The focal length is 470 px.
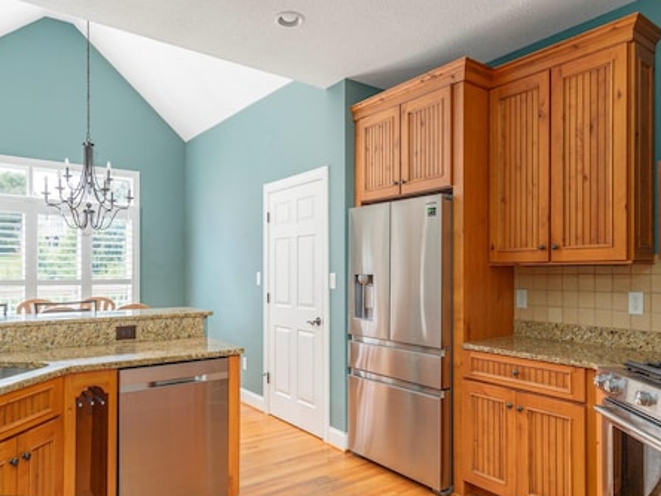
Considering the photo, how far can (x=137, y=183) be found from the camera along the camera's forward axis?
5882mm

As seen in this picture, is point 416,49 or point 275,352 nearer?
point 416,49

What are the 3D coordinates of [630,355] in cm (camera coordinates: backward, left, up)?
(-235, -147, -54)

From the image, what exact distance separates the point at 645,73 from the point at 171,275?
17.4 feet

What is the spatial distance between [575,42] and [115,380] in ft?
9.22

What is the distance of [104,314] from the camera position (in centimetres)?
270

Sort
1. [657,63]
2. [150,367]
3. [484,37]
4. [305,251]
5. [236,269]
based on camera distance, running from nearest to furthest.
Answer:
[150,367] → [657,63] → [484,37] → [305,251] → [236,269]

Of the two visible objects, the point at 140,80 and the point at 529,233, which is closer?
the point at 529,233

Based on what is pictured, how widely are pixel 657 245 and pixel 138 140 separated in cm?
555

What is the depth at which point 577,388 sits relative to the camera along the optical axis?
2215 mm

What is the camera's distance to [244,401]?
15.3 feet

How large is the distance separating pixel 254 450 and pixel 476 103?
9.18ft

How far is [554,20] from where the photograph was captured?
279cm

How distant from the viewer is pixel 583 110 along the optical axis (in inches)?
99.0

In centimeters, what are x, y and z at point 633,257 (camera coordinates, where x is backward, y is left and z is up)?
(-233, -146, -5)

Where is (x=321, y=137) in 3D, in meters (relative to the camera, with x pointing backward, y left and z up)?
(-3.79, 0.08, 0.87)

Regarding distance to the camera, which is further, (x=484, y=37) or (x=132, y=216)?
(x=132, y=216)

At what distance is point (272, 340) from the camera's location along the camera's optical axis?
4283mm

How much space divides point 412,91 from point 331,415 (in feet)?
7.85

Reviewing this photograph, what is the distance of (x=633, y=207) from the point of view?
7.64 feet

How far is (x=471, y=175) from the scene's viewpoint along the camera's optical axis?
2838mm

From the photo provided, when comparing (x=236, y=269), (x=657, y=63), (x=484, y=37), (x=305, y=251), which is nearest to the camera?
(x=657, y=63)

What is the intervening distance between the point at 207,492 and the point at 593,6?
3271 millimetres
